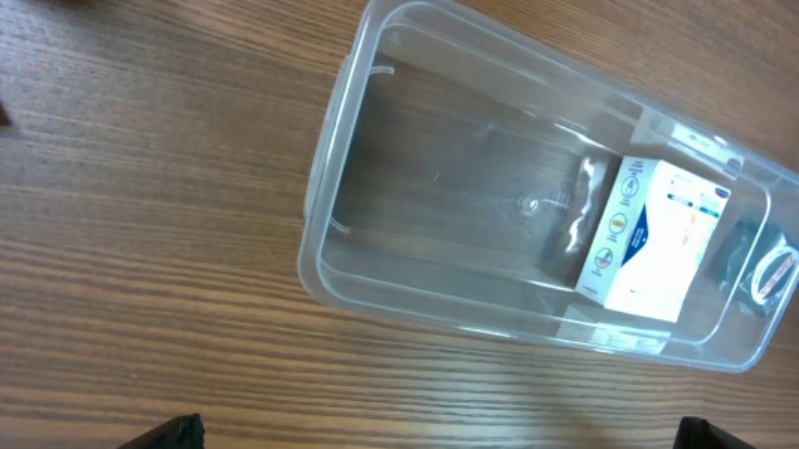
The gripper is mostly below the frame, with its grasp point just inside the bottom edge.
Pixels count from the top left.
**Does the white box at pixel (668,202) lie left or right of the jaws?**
right

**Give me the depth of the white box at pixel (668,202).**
around 0.327 m

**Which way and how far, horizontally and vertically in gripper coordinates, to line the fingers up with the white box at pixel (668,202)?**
0.154 m right, 0.031 m down

